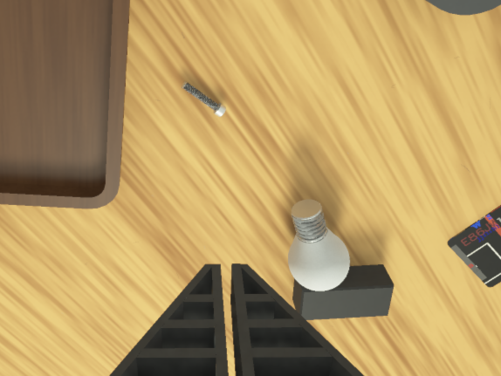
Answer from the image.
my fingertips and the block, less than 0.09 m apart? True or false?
false
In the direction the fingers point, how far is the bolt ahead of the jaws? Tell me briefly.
Roughly 0.144 m.
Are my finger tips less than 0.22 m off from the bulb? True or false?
true
